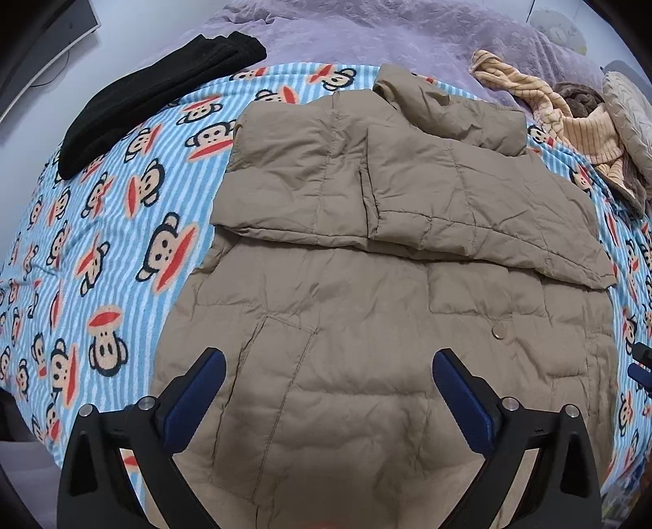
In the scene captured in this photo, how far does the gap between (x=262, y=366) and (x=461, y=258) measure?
7.36 inches

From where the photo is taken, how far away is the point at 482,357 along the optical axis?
0.159 m

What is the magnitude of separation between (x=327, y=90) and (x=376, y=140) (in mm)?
180

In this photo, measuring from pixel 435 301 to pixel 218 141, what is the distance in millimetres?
309

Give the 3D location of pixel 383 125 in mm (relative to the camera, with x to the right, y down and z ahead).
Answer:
(60, -167, 233)

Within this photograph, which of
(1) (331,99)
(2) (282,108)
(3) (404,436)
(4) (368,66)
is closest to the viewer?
(3) (404,436)

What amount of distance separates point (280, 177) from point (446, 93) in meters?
0.257

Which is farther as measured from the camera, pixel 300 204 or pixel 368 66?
pixel 368 66

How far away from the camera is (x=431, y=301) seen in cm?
18.8

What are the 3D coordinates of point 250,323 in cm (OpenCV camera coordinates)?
(-5.6, 3.3, 17.6)

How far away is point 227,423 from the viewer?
14.8cm

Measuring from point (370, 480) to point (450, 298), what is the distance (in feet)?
0.505

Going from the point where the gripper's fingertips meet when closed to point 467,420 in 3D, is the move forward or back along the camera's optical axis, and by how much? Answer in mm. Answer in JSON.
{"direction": "back", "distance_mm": 60}

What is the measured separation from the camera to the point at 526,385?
5.98 inches

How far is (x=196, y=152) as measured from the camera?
10.21 inches

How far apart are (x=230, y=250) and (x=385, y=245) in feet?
0.430

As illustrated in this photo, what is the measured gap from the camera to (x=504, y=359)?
162 mm

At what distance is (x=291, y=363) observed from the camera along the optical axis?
6.42 inches

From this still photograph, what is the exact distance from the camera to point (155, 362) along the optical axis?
0.164 m

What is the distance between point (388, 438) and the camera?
143 millimetres

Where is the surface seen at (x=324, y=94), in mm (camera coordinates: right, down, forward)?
(-6, -278, 305)

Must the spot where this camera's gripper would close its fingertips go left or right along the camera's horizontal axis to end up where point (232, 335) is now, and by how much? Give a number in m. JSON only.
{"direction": "left", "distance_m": 0.069}

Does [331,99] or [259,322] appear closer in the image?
[259,322]

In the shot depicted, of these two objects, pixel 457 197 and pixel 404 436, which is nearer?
pixel 404 436

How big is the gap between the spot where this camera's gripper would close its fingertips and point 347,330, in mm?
45

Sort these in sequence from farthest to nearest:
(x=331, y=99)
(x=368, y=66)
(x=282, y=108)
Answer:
1. (x=368, y=66)
2. (x=331, y=99)
3. (x=282, y=108)

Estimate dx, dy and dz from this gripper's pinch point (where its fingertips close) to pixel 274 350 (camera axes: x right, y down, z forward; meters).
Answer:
(-0.037, 0.016, 0.036)
